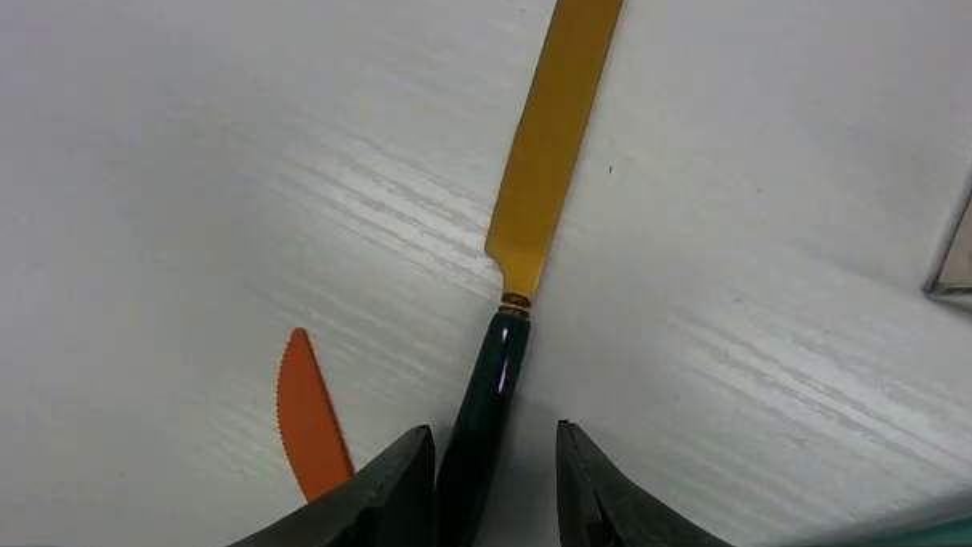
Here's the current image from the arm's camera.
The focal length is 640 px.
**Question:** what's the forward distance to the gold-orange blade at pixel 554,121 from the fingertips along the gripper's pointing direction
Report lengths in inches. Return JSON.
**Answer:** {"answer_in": 2.1}

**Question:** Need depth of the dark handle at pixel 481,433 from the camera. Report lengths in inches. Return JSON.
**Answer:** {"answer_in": 5.8}

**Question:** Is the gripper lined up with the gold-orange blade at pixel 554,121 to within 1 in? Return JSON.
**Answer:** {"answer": false}

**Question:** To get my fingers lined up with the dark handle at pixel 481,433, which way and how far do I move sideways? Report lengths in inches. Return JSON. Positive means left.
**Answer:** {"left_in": 0.1}

